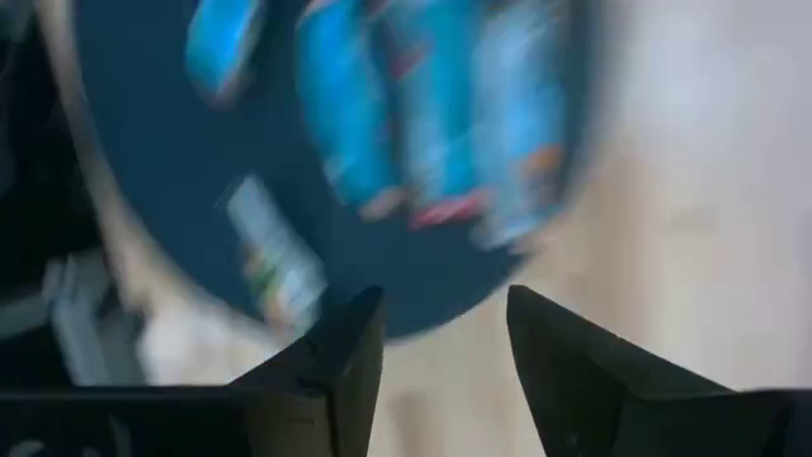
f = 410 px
1. camera image wise should i go up or down to be aiming at the bars at pixel 418,114
up
2. From the fingertips, how far forward (along the gripper axis) is the bars at pixel 418,114 (metres)? Roughly is fine.
0.14
